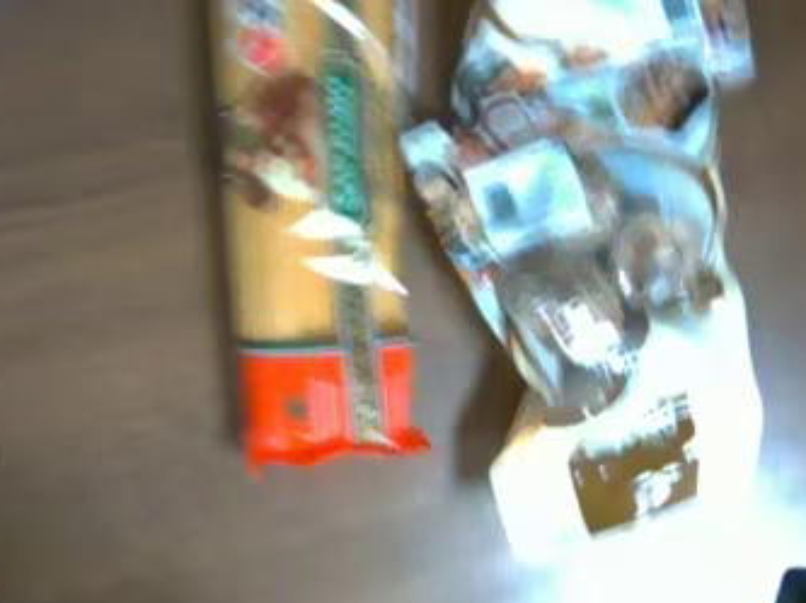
**To pick up the white label at (524, 185), how wide is it across? Use meters.**
About 0.049 metres.

